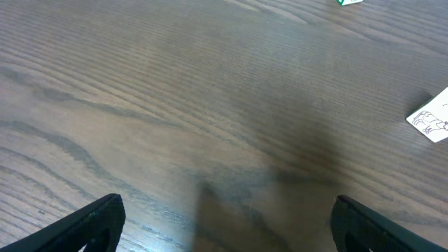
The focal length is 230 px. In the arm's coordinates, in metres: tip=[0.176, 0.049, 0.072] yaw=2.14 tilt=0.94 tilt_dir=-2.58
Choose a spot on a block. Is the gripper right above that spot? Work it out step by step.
Block: at (428, 119)
Spot straight below the gripper: (222, 224)
Gap right in the picture ≈ 0.177 m
Gap up in the picture ≈ 0.082 m
Picture right, in the arm's axes = (cos(yaw), sin(yaw)) = (cos(2.14), sin(2.14)) = (-0.539, 0.842)
Picture up, in the arm's axes = (-sin(yaw), cos(yaw)) = (-0.842, -0.539)
Move = gap right × picture right + gap up × picture up = 0.177 × (-0.539, 0.842) + 0.082 × (-0.842, -0.539) = (-0.164, 0.105) m
Goal = tip + move = (0.176, 0.049) + (-0.164, 0.105) = (0.012, 0.154) m
Length of the move = √((-0.164)² + 0.105²) = 0.195 m
Lined up (within 0.02 m)? 0.195 ≥ 0.02, so no
